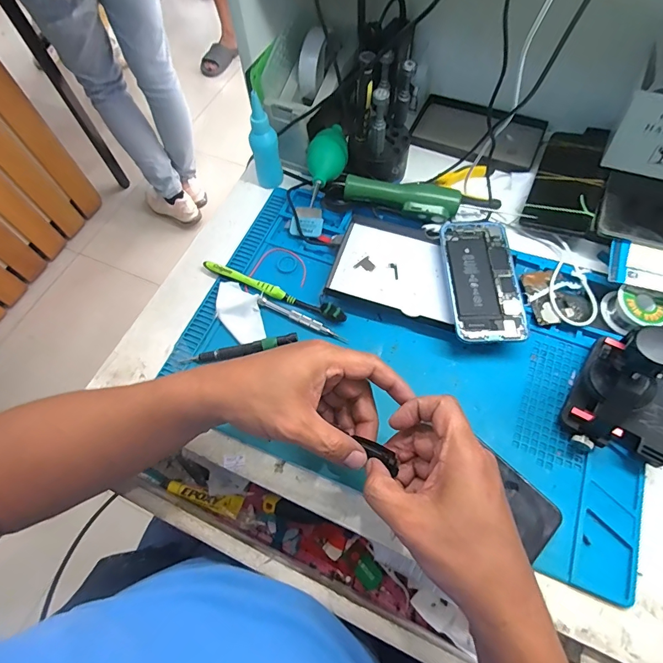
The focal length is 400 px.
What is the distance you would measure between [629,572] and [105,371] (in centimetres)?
53.4

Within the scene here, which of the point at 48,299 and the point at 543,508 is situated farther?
the point at 48,299

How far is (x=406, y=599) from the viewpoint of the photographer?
0.422 m

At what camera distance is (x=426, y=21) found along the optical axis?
51.7 centimetres

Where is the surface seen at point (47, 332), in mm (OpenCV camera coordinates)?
(-968, 5, 1379)

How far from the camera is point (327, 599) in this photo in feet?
1.184

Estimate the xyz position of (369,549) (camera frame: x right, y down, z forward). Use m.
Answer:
(0.041, 0.238, 0.442)

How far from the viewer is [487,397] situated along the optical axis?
0.413 meters

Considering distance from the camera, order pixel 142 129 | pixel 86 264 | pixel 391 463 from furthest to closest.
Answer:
pixel 86 264
pixel 142 129
pixel 391 463

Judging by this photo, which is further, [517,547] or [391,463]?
[391,463]

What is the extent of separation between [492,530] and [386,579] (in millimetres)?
238

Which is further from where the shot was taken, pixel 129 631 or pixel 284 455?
pixel 284 455

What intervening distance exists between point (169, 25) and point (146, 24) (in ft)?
4.962

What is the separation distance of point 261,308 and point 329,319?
80 millimetres

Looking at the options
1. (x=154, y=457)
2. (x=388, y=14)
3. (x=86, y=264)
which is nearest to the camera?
(x=154, y=457)

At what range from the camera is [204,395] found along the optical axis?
0.989 ft

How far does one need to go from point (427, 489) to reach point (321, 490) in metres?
0.138

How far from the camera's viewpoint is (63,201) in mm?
1419

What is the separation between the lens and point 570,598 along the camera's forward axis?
0.337 metres

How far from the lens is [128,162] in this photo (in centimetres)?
157.6

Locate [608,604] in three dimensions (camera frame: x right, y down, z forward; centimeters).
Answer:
(23.0, 22.7, 33.6)

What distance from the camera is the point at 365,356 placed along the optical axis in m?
0.322

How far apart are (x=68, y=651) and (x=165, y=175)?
1.380 meters
